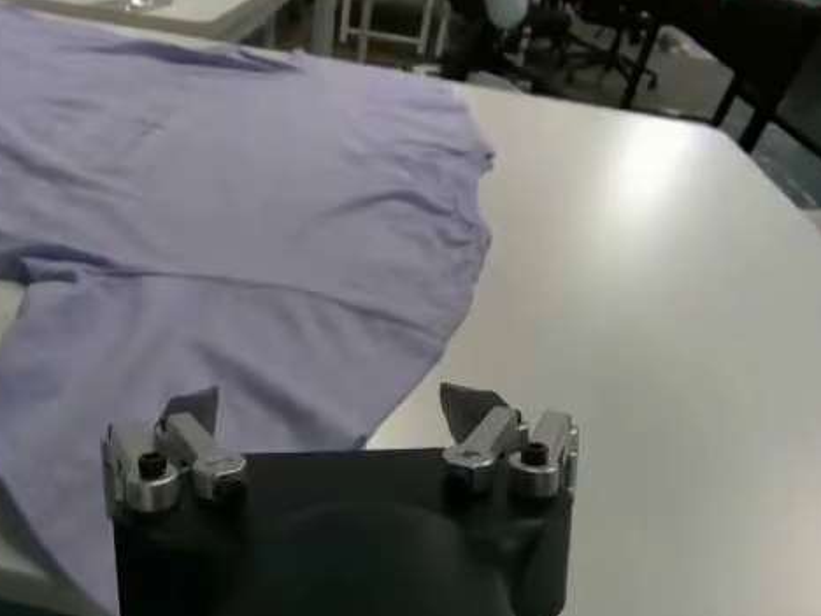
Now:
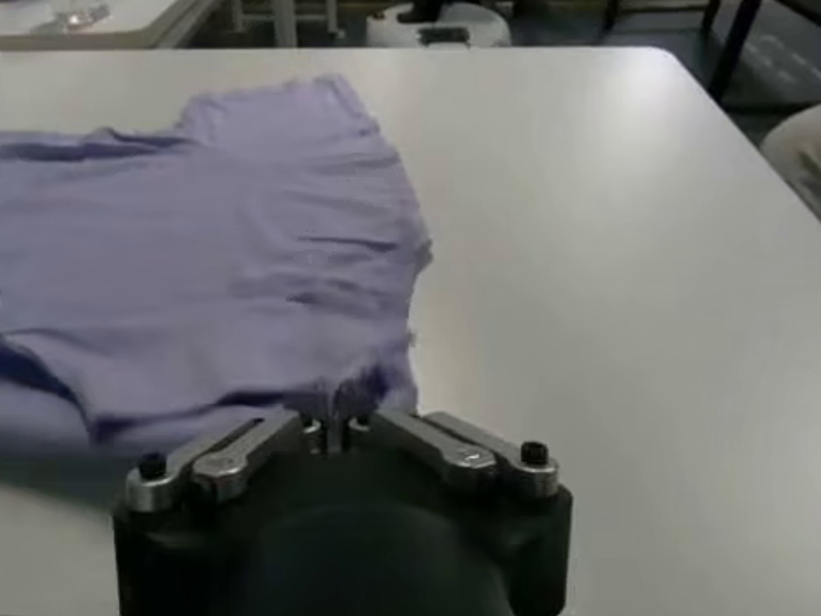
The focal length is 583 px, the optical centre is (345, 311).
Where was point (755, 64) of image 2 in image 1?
hidden
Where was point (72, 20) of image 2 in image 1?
[135, 1]
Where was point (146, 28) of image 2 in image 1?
[214, 21]
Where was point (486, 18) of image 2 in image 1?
[511, 91]
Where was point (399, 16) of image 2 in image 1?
[428, 74]
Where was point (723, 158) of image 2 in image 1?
[783, 232]
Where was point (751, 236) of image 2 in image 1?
[818, 306]
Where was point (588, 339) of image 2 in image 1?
[665, 376]
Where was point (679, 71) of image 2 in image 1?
[733, 149]
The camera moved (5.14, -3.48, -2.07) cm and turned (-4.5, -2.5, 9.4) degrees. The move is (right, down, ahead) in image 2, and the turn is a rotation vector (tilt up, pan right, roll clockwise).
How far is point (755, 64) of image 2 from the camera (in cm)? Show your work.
In image 1: hidden, so can't triangulate
Estimated depth ≈ 247.2 cm
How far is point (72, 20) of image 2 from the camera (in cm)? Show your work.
In image 1: (135, 1)
Lens distortion: small
Without the rotation = (135, 1) rotated by (4.5, 2.5, -9.4) degrees = (102, -16)
Parallax in y = -16 - 20 = -36 px
Pixels from centre = -16 - 311 = -327 px
Depth = (focal length * move down - pixels from centre * move ahead) / parallax = (583 * (-3.48) - (-327) * (-2.07)) / (-36) = (-2028.84 - 676.89) / (-36) = -2705.73 / (-36) = 75.2 cm
